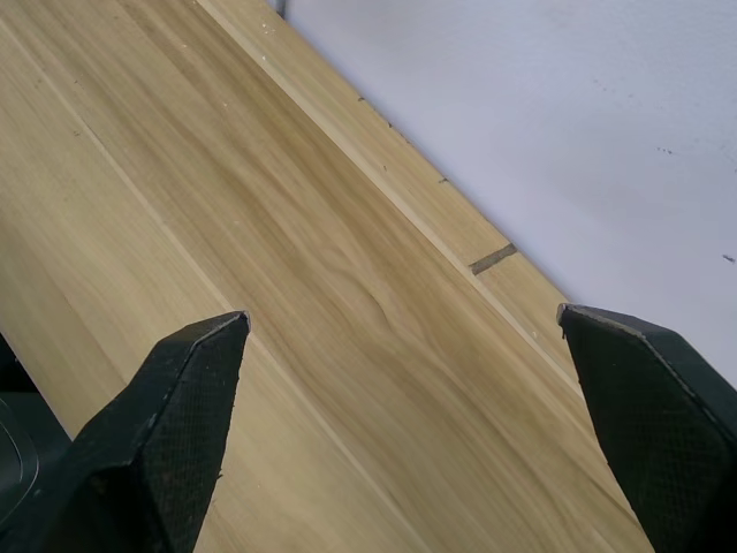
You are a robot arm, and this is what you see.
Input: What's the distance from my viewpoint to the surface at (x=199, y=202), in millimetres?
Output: 276
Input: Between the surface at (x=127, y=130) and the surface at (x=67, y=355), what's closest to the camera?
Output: surface at (x=67, y=355)
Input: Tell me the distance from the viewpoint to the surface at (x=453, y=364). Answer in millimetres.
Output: 267
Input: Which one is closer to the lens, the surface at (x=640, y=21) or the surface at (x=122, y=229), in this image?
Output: surface at (x=640, y=21)
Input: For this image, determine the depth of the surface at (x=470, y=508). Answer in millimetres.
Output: 233
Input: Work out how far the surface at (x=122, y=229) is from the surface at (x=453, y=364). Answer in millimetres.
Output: 208
